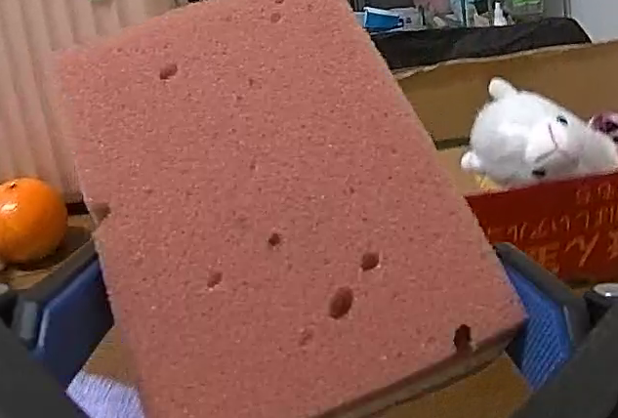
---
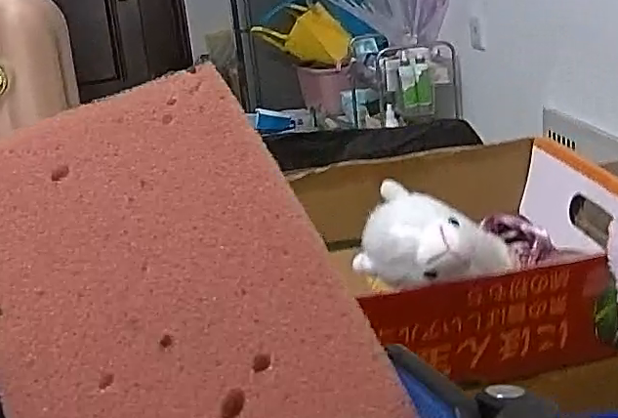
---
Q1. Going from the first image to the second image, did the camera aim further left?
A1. no

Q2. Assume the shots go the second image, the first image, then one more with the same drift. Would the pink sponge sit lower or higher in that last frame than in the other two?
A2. higher

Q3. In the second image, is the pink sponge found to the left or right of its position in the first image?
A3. left

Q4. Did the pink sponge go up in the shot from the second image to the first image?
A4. yes

